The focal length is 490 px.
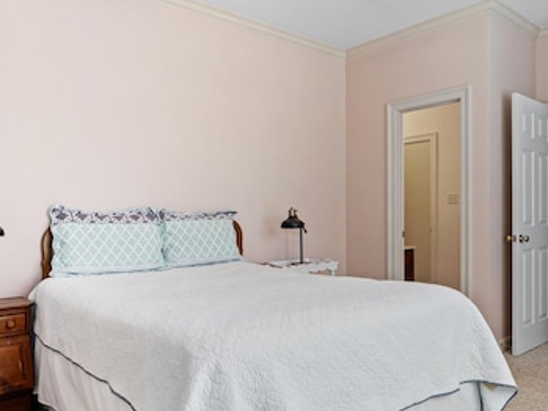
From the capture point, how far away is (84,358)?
2.12 m

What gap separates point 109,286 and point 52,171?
3.25 ft

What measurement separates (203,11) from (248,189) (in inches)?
57.9

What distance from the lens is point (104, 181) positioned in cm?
333

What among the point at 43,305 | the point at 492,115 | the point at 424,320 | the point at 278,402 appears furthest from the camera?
the point at 492,115

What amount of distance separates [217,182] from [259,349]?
8.40 feet

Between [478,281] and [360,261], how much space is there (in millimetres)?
1234

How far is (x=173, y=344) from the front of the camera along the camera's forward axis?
5.29 ft

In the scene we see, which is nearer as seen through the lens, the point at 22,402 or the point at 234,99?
the point at 22,402

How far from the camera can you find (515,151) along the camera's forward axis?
3787mm

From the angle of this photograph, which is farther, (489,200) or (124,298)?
(489,200)

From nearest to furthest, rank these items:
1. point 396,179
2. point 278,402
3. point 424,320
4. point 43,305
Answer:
point 278,402, point 424,320, point 43,305, point 396,179

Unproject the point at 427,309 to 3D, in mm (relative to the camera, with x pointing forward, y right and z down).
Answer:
(2112, 672, 455)

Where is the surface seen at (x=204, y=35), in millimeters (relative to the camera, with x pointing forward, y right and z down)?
(3884, -549, -1359)

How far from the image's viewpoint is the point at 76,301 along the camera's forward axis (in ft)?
7.68

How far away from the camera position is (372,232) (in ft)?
15.4

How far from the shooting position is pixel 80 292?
8.08 ft

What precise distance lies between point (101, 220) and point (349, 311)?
194 centimetres

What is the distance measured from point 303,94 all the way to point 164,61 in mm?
1460

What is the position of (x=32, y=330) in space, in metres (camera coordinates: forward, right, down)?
(2.72, -1.34, 0.70)

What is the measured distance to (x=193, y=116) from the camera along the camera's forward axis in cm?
382

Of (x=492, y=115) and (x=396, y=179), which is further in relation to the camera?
(x=396, y=179)

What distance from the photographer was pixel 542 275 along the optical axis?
4.10m
